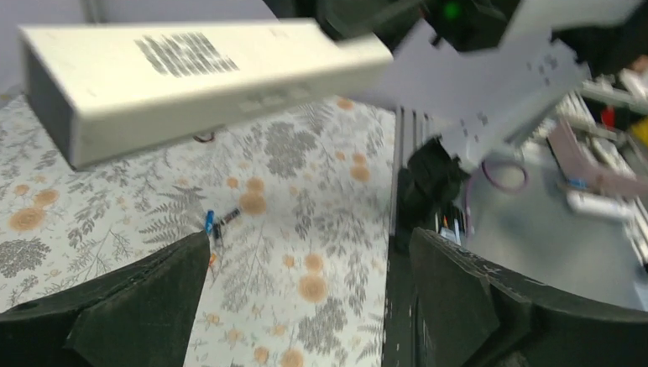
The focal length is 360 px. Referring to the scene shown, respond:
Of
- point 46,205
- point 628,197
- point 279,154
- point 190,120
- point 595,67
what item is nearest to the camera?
point 190,120

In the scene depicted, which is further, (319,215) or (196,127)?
(319,215)

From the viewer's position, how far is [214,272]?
500mm

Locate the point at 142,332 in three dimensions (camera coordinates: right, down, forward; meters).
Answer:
(-0.047, 0.038, 0.090)

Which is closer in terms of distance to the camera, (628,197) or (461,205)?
(461,205)

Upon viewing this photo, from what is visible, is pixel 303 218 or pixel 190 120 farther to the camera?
pixel 303 218

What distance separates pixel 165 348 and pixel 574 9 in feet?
1.489

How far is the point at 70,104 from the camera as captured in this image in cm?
7.8

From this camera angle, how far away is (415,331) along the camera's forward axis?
50.8cm

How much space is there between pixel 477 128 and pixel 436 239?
444mm

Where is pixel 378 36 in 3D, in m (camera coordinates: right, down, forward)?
(0.028, -0.076, 0.189)

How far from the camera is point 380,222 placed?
0.627m

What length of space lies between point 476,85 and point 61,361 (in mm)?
880

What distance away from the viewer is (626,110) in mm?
903

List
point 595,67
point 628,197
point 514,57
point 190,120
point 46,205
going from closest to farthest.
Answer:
point 190,120 < point 595,67 < point 46,205 < point 514,57 < point 628,197

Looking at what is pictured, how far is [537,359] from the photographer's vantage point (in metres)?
0.065

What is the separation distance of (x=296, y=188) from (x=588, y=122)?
799 mm

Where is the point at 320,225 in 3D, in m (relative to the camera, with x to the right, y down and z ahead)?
(-0.007, 0.069, 0.595)

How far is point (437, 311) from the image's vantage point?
0.114m

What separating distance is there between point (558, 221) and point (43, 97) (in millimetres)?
847

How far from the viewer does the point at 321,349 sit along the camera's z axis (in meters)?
0.462

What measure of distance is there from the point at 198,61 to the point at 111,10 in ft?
3.005

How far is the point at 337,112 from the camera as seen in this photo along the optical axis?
81.0 cm
